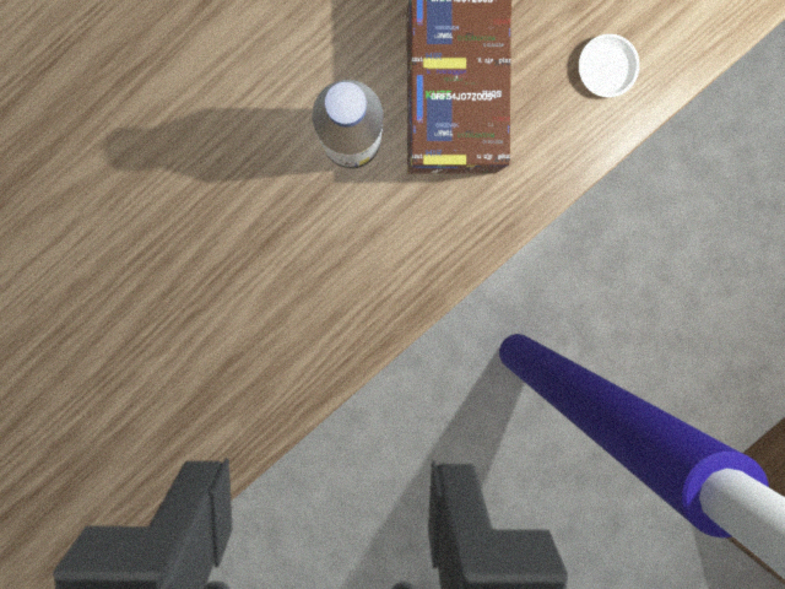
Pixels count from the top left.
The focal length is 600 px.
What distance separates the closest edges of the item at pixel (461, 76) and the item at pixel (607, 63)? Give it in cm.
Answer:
7.8
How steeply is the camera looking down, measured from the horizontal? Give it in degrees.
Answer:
85
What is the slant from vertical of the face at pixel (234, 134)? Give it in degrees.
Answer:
90
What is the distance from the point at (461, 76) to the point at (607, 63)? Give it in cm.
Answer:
16.7
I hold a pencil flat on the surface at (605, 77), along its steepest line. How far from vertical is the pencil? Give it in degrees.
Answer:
90
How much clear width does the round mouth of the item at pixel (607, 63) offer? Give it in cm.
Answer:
5.4
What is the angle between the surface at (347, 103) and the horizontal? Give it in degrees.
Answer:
0
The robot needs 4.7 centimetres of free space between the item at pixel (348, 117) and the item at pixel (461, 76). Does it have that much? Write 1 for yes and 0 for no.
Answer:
0
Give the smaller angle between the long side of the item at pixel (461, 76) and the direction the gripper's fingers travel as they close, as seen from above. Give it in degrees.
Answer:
88
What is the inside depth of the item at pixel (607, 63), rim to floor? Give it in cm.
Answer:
0.9
